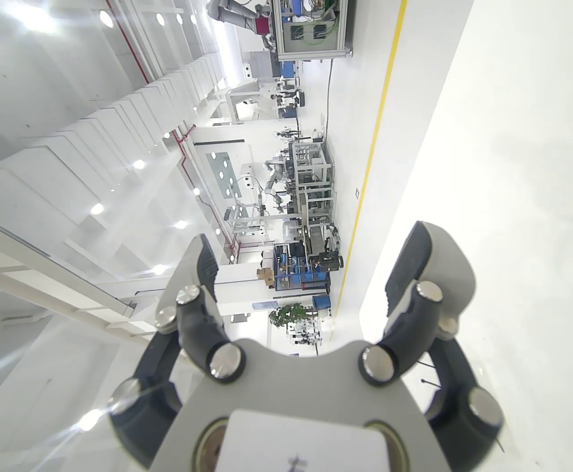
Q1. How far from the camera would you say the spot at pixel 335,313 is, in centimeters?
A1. 587.7

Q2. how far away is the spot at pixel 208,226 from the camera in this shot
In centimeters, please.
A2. 1296.5

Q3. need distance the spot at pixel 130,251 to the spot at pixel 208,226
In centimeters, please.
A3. 473.4

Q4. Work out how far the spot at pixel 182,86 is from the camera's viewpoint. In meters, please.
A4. 10.631

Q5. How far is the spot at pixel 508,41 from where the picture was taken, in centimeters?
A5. 19.7

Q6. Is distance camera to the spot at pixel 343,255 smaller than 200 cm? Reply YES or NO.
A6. NO.

